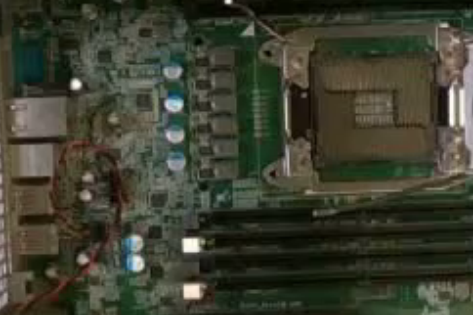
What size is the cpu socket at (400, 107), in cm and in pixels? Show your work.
Actual span ≈ 8.3 cm
Opposite edges: (283, 111), (465, 106)
Span in the image = √((465 - 283)² + (111 - 106)²) = 182 px
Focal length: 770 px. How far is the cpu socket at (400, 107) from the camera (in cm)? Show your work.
Distance = focal length · actual span / span in the image = 770 · 8.3 / 182 = 35.1 cm
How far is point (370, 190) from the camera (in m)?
0.358
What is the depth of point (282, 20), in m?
0.357
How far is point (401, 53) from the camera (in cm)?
35.5
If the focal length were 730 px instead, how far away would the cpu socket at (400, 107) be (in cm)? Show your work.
Distance = focal length · actual span / span in the image = 730 · 8.3 / 182 = 33.3 cm
